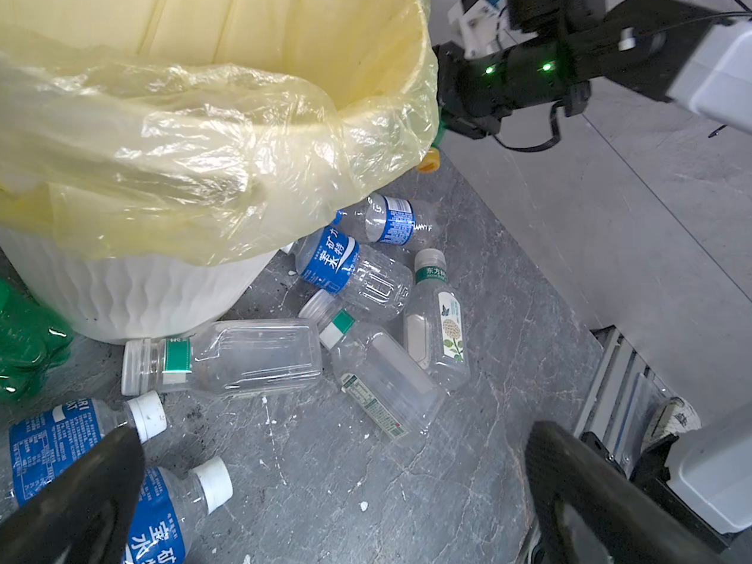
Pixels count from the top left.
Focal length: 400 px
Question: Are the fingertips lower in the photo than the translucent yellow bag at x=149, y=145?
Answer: Yes.

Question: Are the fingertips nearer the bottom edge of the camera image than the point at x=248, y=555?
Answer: No.

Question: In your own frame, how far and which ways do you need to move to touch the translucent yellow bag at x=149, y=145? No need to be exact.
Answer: Left by 5cm, up by 6cm and forward by 5cm.

